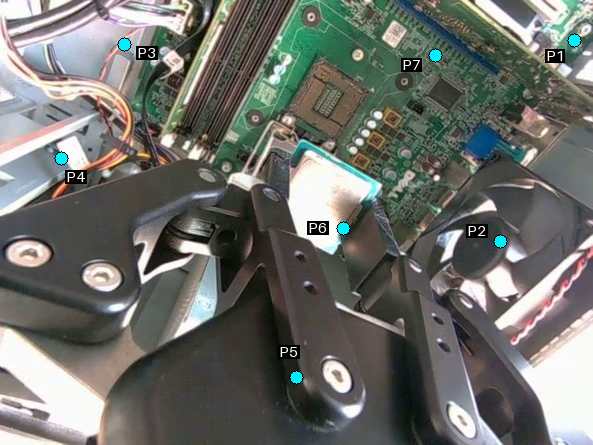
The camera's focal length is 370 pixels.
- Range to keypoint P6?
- 6.1 inches
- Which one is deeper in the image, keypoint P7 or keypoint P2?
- Keypoint P7
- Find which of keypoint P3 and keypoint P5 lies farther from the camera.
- Keypoint P3
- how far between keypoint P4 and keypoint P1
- 14.3 inches
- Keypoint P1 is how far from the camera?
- 9.4 inches
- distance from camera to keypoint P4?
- 10.4 inches
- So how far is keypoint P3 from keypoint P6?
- 8.2 inches
